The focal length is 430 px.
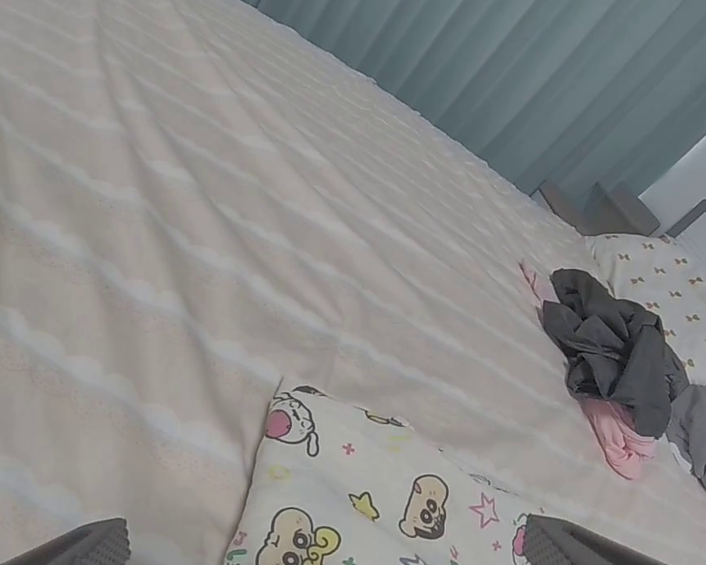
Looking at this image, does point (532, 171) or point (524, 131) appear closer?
point (524, 131)

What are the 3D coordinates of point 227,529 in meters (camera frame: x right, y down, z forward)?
(-0.071, 0.142, 0.214)

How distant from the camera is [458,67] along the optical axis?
1.400m

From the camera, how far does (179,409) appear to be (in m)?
0.246

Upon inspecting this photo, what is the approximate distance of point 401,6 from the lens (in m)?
1.276

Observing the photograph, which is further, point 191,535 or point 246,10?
point 246,10

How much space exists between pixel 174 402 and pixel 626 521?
0.581 m

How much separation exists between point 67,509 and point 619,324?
0.787 m

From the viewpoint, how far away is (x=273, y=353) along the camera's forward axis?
32.4 centimetres

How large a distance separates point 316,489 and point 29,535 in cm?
15.6

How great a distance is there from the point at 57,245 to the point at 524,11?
1552 mm

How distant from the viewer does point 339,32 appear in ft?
4.388

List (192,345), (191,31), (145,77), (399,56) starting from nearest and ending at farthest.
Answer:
1. (192,345)
2. (145,77)
3. (191,31)
4. (399,56)

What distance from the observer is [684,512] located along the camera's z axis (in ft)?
1.970

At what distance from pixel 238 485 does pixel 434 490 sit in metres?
0.135

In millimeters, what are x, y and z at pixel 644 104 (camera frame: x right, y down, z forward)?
(1152, -714, 1444)

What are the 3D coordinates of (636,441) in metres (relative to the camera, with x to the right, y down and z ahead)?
(0.422, 0.226, 0.536)

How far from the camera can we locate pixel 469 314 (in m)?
0.558

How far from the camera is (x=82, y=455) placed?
0.632 ft

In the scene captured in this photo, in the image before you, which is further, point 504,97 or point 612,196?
point 612,196

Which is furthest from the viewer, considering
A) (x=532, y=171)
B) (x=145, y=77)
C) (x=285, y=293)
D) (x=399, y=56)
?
(x=532, y=171)

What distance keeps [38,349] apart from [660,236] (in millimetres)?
1787

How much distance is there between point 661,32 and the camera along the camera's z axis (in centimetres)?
124.9
